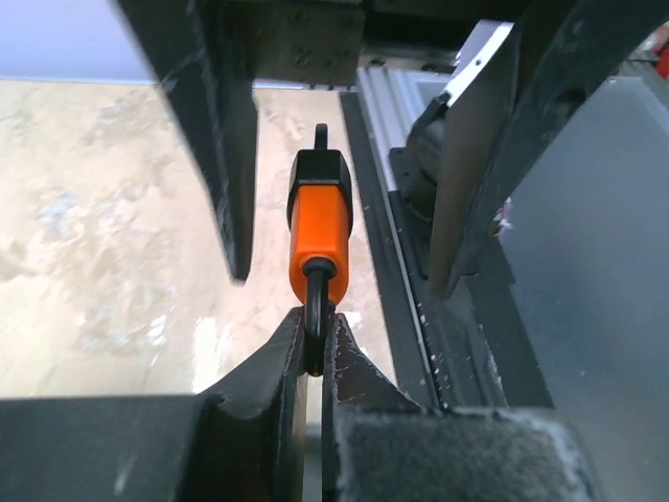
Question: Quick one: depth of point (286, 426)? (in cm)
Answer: about 8.8 cm

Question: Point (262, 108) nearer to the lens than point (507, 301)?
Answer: no

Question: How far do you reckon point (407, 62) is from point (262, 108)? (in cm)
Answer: about 47.0 cm

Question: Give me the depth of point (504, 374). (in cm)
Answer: about 40.8 cm

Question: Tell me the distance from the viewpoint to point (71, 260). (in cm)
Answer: about 41.4 cm

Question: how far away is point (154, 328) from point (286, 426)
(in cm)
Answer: about 34.7 cm

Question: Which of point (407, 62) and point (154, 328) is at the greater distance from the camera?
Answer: point (154, 328)

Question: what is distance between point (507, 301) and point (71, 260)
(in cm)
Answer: about 46.7 cm

